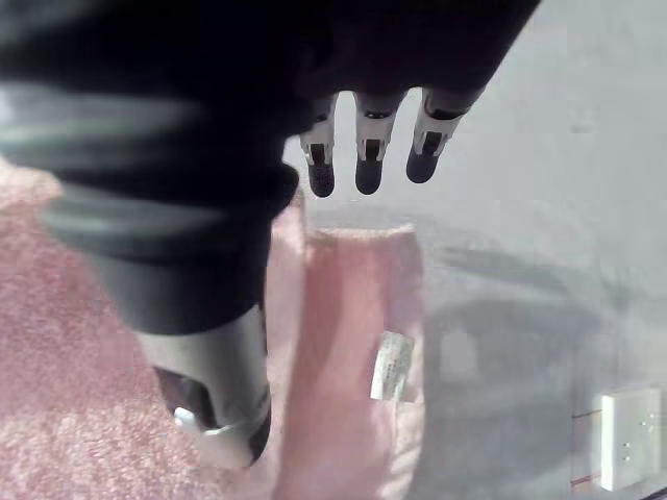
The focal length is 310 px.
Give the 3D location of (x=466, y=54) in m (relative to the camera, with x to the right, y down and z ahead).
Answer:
(0.032, -0.046, 0.071)

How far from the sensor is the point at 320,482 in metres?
0.160

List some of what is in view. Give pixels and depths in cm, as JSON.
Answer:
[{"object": "small white label", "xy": [391, 367], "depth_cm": 17.8}]

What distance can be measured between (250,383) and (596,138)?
366mm

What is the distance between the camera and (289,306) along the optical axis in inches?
6.37

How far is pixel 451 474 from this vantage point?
0.673ft

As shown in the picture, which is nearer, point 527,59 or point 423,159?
point 423,159

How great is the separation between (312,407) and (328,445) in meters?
0.023

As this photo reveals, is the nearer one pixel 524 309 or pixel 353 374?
pixel 353 374

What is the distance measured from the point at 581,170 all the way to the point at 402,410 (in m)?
0.259

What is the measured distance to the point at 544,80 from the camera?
0.878ft

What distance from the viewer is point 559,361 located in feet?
0.806

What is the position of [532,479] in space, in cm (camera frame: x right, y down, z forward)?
(15.2, 16.2, 22.9)

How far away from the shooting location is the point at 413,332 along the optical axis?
0.185m

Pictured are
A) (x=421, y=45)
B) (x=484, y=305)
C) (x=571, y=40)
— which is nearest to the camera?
(x=421, y=45)

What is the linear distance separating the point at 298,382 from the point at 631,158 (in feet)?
1.224

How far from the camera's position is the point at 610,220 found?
0.279 m

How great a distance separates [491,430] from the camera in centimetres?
21.9
